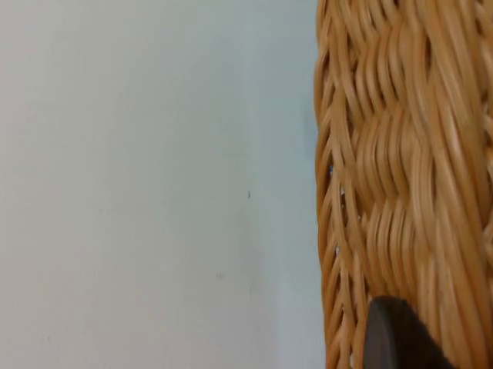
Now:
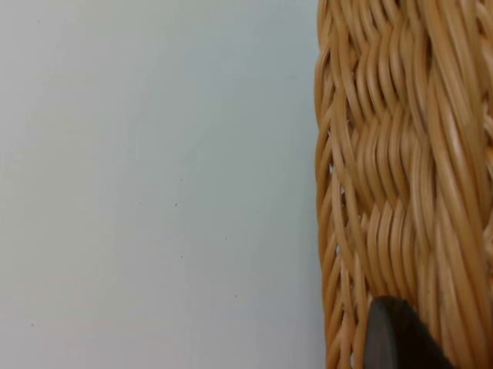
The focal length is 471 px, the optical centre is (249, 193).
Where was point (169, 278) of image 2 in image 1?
out of view
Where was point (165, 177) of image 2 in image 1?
[38, 321]
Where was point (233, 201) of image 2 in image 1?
[114, 334]
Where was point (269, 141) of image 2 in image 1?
[158, 266]
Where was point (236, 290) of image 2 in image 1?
out of view
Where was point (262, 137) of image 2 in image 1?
[149, 263]
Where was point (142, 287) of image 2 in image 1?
out of view
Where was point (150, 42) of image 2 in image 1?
[26, 190]
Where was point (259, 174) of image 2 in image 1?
[146, 302]
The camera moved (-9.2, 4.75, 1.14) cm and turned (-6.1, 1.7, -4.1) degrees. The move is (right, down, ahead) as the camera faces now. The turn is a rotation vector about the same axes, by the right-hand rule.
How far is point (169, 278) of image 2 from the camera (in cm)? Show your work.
In image 1: out of view, so can't triangulate
Depth ≈ 27.5 cm
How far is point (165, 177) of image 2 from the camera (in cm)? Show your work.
In image 1: (38, 321)
Lens distortion: small
Without the rotation = (38, 321) rotated by (6.1, -1.7, 4.1) degrees = (19, 254)
Shift in x = 19 − 165 = -146 px
Pixels from centre = 19 − 249 = -230 px
Depth = (focal length × move right − pixels from centre × move ahead) ÷ shift = (471 × (-9.2) − (-230) × 1.14) ÷ (-146) = (-4333.2 − (-262.2)) ÷ (-146) = -4071 ÷ (-146) = 27.9 cm
